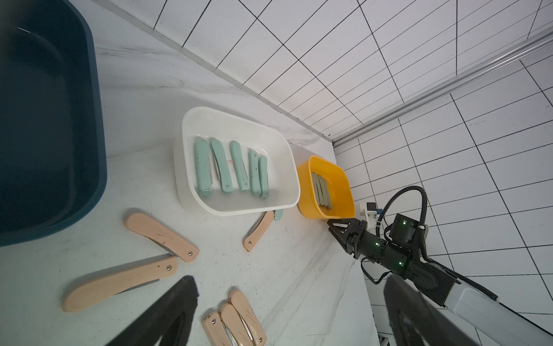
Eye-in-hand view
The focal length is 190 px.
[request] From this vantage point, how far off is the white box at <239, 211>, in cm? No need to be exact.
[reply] 29 centimeters
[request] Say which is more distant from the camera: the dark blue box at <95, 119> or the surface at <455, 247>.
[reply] the surface at <455, 247>
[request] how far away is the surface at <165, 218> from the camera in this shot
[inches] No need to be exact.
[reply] 11 inches
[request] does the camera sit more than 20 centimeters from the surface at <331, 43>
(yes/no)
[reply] yes
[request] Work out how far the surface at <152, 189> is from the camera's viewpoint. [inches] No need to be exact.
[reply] 11 inches
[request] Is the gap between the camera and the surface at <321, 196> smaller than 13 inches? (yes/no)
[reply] no
